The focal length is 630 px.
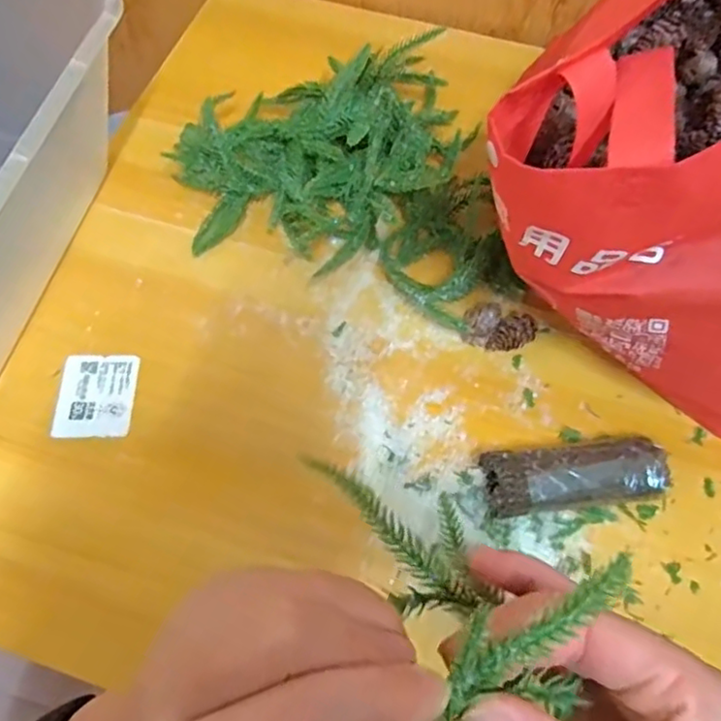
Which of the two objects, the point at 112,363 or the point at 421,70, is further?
the point at 421,70

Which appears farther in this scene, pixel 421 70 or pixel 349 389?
pixel 421 70

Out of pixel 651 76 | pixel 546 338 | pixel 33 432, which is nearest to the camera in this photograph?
pixel 651 76

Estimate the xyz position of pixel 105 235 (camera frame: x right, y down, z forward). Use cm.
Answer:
(-19.5, -9.5, 48.3)

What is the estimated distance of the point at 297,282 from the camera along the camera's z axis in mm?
465

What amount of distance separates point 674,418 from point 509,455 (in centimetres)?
12.7

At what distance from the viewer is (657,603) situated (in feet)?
1.21

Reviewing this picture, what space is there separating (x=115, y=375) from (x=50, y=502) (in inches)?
3.55

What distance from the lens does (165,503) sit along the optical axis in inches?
15.48

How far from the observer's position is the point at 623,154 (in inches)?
9.65

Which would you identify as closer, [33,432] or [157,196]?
[33,432]

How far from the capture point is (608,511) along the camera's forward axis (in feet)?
1.28

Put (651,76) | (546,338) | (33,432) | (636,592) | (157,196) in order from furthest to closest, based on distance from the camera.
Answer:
1. (157,196)
2. (546,338)
3. (33,432)
4. (636,592)
5. (651,76)

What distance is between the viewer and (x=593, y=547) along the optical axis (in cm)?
38.1

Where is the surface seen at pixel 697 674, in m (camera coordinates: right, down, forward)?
(0.090, 0.084, 0.170)

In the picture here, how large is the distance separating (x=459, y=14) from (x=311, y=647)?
61.1cm

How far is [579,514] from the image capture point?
1.283 ft

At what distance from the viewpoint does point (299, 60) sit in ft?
1.93

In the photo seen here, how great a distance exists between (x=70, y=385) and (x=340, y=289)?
0.644ft

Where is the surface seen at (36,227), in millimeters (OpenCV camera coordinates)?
(-229, -94, 446)

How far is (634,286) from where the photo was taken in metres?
0.32

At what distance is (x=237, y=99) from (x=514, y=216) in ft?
1.17

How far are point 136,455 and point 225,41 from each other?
39.0cm
